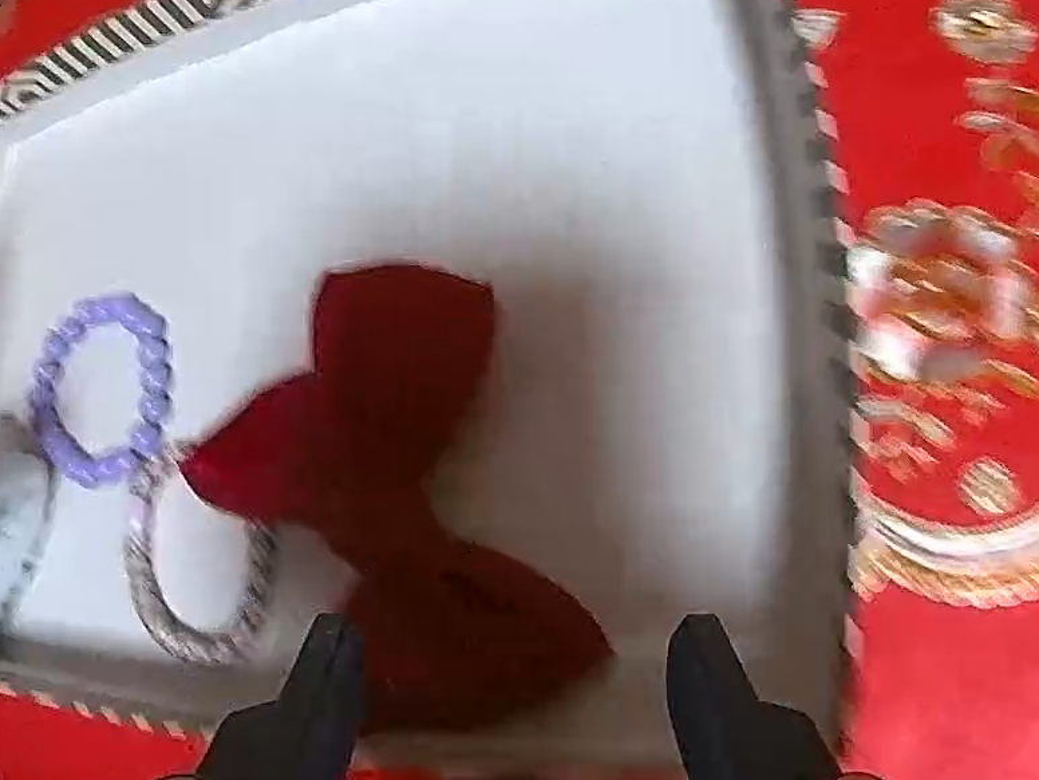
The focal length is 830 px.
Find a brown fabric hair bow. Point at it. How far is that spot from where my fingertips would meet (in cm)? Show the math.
Where the fingertips would meet: pixel (509, 652), depth ≈ 12.9 cm
Brown fabric hair bow: pixel (467, 635), depth ≈ 16.7 cm
Ahead = object depth − fingertip depth = 16.7 − 12.9 = 3.8 cm
Right of the fingertips ≈ -0.8 cm
Down from the fingertips ≈ 0.7 cm
Total distance = √(ahead² + right² + down²) = √(3.8² + (-0.8)² + 0.7²) = 3.9 cm
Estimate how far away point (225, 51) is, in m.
0.262
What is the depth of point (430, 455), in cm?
18.5
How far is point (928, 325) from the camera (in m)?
0.165
